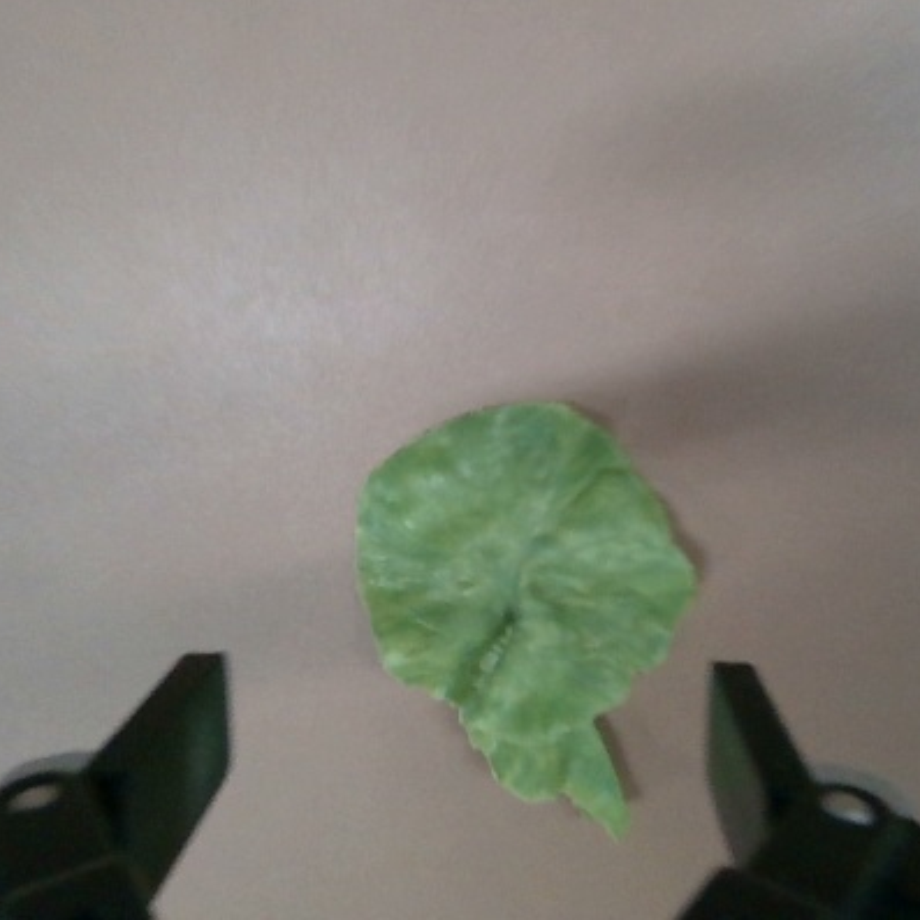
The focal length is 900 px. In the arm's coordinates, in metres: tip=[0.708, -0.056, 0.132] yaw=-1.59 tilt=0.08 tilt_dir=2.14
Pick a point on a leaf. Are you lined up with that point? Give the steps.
Leaf: pixel (527, 582)
Spot straight below the gripper: (521, 511)
Gap right in the picture ≈ 0.001 m
Gap up in the picture ≈ -0.024 m
Picture right, in the arm's axes = (cos(yaw), sin(yaw)) = (cos(-1.59), sin(-1.59)) = (-0.019, -1.000)
Picture up, in the arm's axes = (-sin(yaw), cos(yaw)) = (1.000, -0.019)
Move = gap right × picture right + gap up × picture up = 0.001 × (-0.019, -1.000) + (-0.024) × (1.000, -0.019) = (-0.024, -0.001) m
Target = tip + move = (0.708, -0.056) + (-0.024, -0.001) = (0.684, -0.057) m
Length of the move = √((-0.024)² + (-0.001)²) = 0.024 m
Lined up (within 0.02 m)? 0.024 ≥ 0.02, so no
